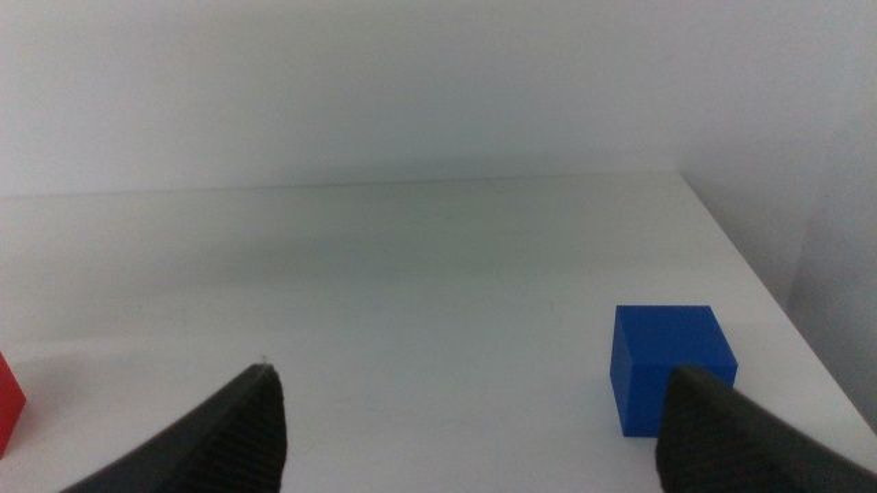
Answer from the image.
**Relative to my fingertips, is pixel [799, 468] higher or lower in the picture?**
lower

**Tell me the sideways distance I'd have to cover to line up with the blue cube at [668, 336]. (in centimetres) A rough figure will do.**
right 11

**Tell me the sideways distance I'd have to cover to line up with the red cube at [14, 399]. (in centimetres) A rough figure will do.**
left 26

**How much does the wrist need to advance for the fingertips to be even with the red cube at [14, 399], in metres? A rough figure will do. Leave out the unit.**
0.21

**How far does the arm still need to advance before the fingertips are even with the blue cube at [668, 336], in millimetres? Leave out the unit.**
192

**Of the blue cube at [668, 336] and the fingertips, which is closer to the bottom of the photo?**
the fingertips

